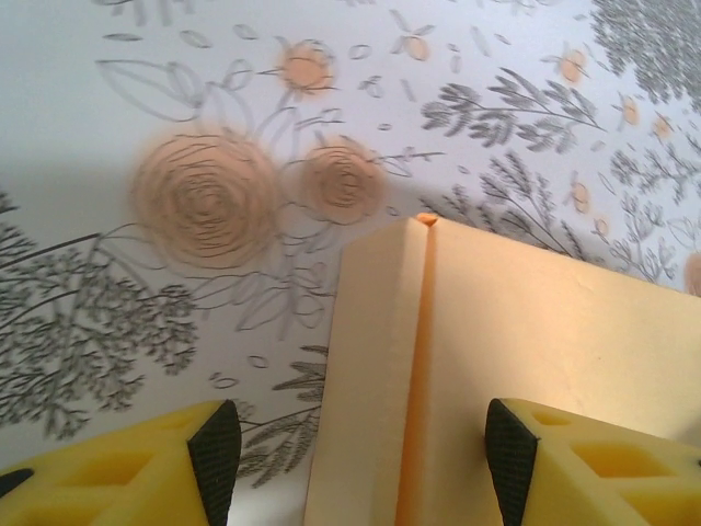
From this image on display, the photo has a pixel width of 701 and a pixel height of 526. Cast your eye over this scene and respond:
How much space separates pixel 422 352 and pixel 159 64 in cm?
10.4

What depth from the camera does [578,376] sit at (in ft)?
0.36

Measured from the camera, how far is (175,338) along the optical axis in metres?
0.11

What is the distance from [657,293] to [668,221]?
0.12 m

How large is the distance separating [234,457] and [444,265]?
6.3 centimetres

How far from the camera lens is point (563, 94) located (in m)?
0.20

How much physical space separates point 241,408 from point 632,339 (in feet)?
0.37

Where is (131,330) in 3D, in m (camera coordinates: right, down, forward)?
(-0.056, 0.017, 0.106)

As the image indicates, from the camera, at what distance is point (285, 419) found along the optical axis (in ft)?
0.40

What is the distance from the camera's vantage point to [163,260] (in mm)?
112

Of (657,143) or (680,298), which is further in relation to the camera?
(657,143)

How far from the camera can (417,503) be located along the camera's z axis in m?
0.09

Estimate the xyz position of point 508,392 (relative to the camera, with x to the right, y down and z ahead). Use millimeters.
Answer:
(37, 31, 101)

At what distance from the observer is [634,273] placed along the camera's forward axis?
20.5 centimetres

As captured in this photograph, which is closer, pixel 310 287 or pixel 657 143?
pixel 310 287

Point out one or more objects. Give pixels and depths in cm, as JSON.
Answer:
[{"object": "floral tablecloth", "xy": [131, 110], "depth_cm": 11.2}, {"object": "paper box", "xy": [526, 329], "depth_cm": 10.6}]

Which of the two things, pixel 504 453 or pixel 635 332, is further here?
pixel 635 332

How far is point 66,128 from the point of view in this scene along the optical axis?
10.5 cm
